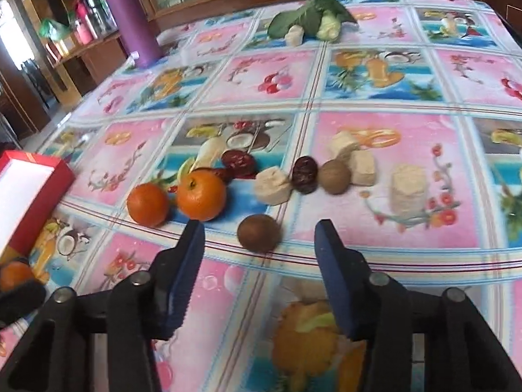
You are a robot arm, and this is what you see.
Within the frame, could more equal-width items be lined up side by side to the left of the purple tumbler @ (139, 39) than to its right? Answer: no
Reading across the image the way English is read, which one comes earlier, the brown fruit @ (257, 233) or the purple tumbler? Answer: the purple tumbler
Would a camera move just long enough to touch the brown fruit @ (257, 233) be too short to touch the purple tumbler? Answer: yes
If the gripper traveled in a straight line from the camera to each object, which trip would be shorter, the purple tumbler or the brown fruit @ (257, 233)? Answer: the brown fruit
